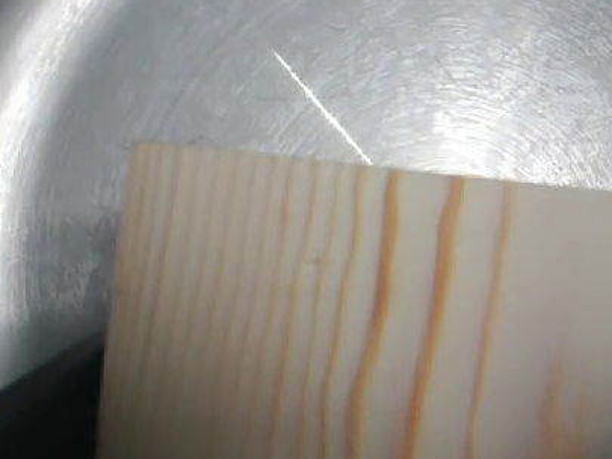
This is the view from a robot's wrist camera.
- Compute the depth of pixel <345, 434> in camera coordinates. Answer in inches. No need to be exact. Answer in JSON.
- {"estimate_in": 4}
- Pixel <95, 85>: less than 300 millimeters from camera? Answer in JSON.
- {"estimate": true}
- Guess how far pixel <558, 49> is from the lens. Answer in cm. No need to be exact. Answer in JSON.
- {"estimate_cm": 20}
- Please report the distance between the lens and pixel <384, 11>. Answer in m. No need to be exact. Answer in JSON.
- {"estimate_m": 0.20}
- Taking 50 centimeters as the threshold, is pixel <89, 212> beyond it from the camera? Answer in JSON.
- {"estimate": false}
